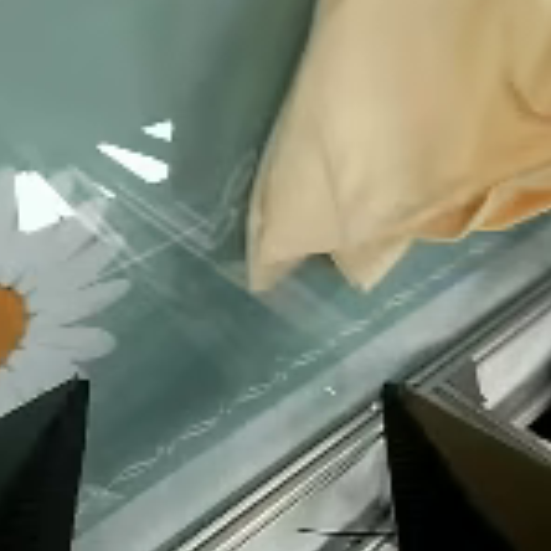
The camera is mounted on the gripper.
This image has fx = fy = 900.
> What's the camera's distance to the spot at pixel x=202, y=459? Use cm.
42.0 cm
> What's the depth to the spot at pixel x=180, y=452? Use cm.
40.3 cm
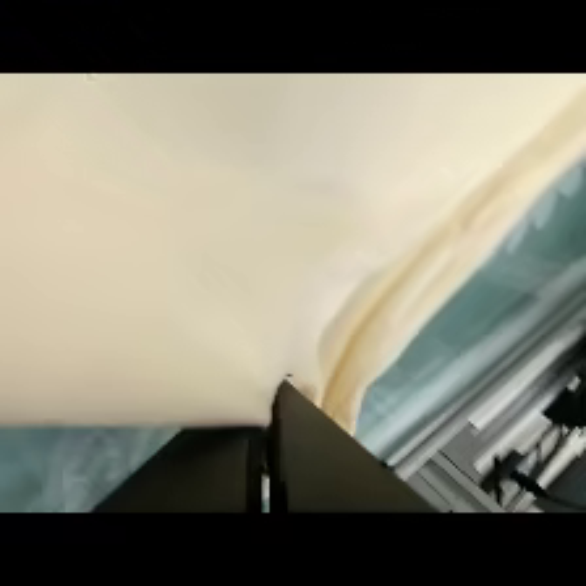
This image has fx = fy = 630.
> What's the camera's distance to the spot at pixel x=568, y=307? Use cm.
42.3 cm
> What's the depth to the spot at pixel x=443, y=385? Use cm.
35.4 cm
